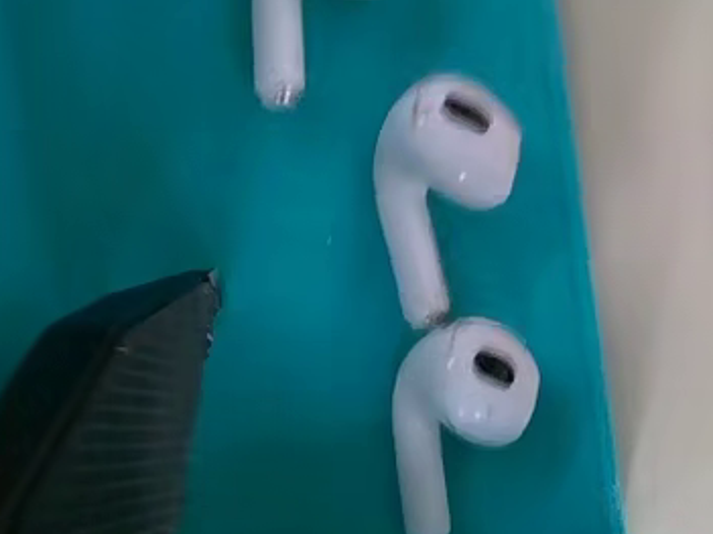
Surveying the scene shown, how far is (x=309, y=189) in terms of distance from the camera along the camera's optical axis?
5.00 inches

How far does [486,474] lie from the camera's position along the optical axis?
0.434 feet

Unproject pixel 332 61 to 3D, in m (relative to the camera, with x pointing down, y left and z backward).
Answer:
(-0.032, 0.004, -0.124)

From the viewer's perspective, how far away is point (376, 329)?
0.130 meters

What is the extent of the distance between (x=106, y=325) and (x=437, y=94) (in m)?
0.051

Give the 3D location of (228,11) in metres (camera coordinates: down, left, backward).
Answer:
(-0.039, 0.019, -0.123)

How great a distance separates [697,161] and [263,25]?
0.073m

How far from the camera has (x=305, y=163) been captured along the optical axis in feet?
0.415

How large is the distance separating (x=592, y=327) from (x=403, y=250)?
35mm

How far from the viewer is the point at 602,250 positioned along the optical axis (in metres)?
0.128

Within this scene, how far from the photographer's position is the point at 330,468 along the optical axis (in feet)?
0.429

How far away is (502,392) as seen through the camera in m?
0.114

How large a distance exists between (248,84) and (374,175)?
0.96 inches

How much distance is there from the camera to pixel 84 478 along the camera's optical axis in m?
0.067

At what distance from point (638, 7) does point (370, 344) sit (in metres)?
0.070

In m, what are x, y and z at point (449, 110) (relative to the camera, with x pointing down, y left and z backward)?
(-0.021, -0.012, -0.104)

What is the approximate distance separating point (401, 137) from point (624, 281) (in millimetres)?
49

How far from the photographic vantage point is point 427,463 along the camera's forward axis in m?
0.126
